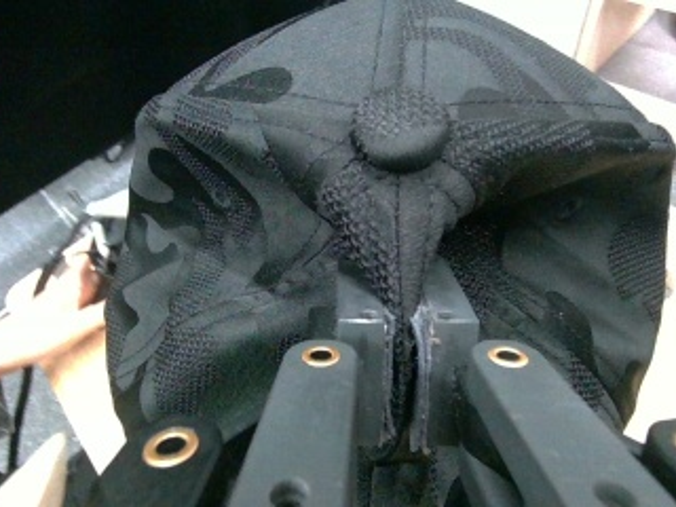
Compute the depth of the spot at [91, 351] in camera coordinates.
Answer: 52.2 centimetres
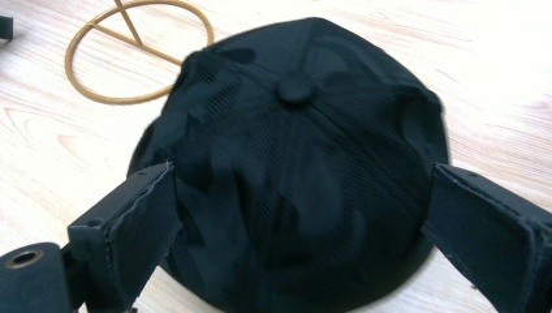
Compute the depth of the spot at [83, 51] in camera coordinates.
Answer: 32.0 centimetres
